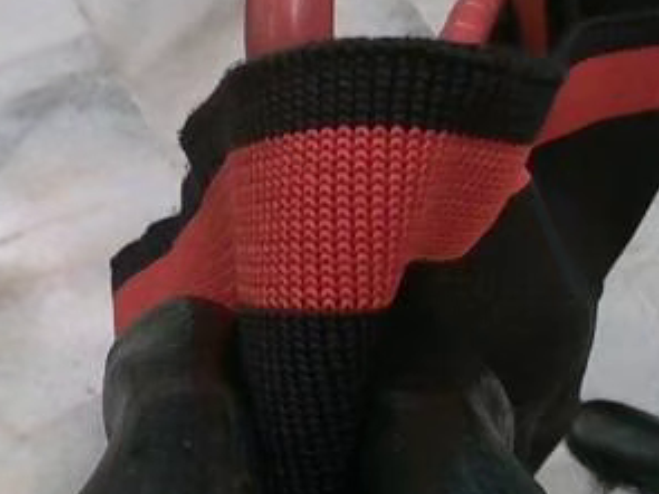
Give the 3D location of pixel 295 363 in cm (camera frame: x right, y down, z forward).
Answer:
(-0.3, 0.9, 6.8)

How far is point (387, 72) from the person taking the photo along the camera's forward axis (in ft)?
0.212

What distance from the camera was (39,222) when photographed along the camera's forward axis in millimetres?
906

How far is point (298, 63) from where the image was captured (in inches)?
2.65

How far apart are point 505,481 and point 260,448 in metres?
0.018

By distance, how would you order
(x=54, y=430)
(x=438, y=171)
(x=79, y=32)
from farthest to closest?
(x=79, y=32)
(x=54, y=430)
(x=438, y=171)

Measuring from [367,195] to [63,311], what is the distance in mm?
842

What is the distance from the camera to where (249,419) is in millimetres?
68

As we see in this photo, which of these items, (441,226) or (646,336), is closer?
(441,226)

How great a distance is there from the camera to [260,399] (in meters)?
0.069

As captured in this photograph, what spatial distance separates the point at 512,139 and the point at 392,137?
0.010 m

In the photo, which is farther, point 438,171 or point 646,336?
point 646,336

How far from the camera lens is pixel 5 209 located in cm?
91.2

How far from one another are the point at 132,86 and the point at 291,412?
95.7 centimetres

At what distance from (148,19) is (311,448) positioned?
1.014 metres

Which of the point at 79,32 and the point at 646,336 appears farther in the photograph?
the point at 79,32

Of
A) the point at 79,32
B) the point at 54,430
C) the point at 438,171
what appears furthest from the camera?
the point at 79,32

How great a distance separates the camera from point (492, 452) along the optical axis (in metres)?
0.066

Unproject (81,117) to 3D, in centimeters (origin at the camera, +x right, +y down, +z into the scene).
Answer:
(-26.9, -14.2, 96.2)

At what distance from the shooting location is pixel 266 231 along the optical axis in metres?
0.070

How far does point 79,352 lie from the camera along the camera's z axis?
84.5cm

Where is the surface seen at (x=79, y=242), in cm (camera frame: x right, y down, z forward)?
(-25.5, -0.5, 89.6)
